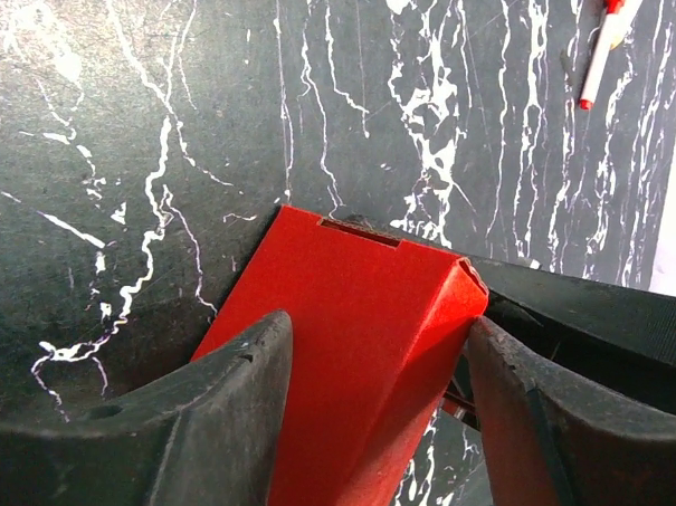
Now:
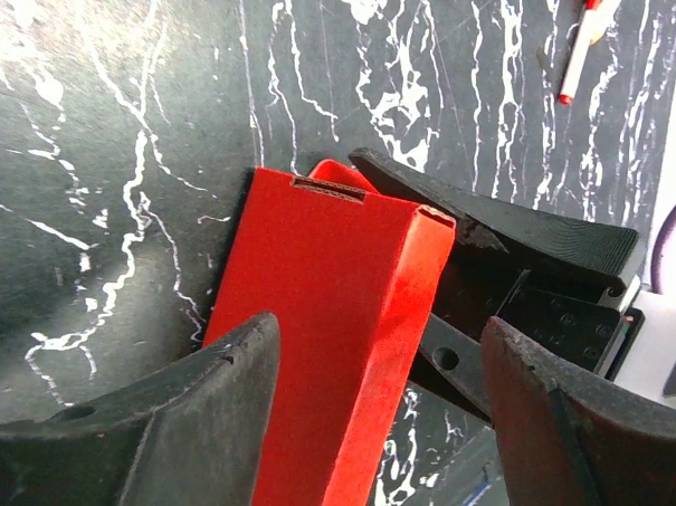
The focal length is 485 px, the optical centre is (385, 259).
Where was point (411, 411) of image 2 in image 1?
[430, 427]
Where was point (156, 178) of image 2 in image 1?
[181, 170]
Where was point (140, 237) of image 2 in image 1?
[161, 235]
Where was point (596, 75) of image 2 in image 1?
[613, 81]
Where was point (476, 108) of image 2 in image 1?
[502, 110]
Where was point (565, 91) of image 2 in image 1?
[586, 95]
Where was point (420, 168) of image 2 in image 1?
[448, 170]
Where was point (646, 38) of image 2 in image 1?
[658, 47]
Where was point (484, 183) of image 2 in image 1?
[507, 188]
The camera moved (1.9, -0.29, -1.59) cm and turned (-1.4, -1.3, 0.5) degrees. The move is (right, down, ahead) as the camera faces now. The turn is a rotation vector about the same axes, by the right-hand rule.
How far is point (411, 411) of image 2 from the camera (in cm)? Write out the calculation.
Match in image 1: (430, 427)
Lens distortion: small
With the camera's turn undone = (430, 427) rotated by (1.4, 1.3, -0.5) degrees = (442, 414)
Shift in x = 442 - 411 = 31 px
Pixels from centre = 442 - 385 = 57 px
Depth = (focal length * move right - pixels from centre * move ahead) / shift = (485 * 1.9 - 57 * (-1.59)) / 31 = (921.5 - (-90.63)) / 31 = 1012.13 / 31 = 32.6 cm
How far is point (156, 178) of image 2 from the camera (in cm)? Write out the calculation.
Match in image 1: (181, 170)
Lens distortion: small
With the camera's turn undone = (181, 170) rotated by (1.4, 1.3, -0.5) degrees = (192, 160)
Shift in x = 192 - 156 = 36 px
Pixels from centre = 192 - 385 = -193 px
Depth = (focal length * move right - pixels from centre * move ahead) / shift = (485 * 1.9 - (-193) * (-1.59)) / 36 = (921.5 - 306.87) / 36 = 614.63 / 36 = 17.1 cm
